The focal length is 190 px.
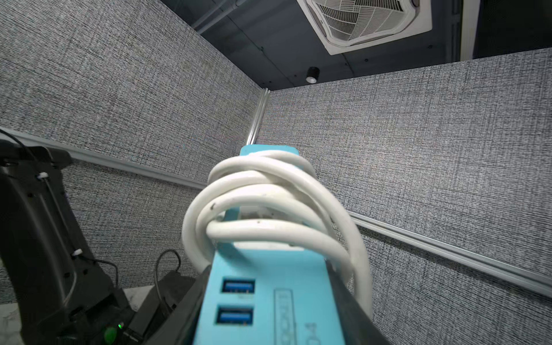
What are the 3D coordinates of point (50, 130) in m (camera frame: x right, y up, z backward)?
(-0.653, 0.103, -0.572)

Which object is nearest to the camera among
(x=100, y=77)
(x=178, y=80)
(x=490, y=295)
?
(x=490, y=295)

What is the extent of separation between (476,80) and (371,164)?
1.030 ft

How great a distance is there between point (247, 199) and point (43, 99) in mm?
821

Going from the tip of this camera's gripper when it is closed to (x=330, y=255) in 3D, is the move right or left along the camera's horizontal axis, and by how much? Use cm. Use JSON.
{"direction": "right", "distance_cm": 2.0}

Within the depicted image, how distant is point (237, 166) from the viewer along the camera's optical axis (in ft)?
0.33

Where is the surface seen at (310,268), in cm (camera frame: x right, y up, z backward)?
(1.7, -4.0, -8.1)

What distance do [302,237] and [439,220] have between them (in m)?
0.58

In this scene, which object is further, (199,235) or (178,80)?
(178,80)

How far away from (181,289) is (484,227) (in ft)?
2.03

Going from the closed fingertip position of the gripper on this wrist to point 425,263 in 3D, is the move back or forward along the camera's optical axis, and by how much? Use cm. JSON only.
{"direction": "forward", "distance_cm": 37.3}

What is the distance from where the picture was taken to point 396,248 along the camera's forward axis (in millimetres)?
519

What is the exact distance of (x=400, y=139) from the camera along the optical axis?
584 millimetres

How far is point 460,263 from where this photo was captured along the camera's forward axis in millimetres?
427

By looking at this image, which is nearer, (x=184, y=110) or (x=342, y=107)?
(x=342, y=107)

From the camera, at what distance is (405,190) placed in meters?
0.54

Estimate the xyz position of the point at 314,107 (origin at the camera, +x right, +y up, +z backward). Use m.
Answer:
(0.198, 0.247, -0.848)

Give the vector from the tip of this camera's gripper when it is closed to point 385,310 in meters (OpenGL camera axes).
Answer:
(0.292, -0.291, -0.399)

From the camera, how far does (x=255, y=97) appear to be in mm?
1060

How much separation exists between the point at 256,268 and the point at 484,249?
0.58 m

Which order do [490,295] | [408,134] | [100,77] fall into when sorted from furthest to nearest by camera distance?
[100,77]
[408,134]
[490,295]

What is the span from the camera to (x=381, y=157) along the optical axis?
0.61 m

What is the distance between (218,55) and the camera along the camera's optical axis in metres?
0.88

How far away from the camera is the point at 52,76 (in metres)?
0.56

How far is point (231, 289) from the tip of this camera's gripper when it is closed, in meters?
0.03

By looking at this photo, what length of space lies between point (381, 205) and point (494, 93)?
1.193ft

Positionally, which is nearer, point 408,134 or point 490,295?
point 490,295
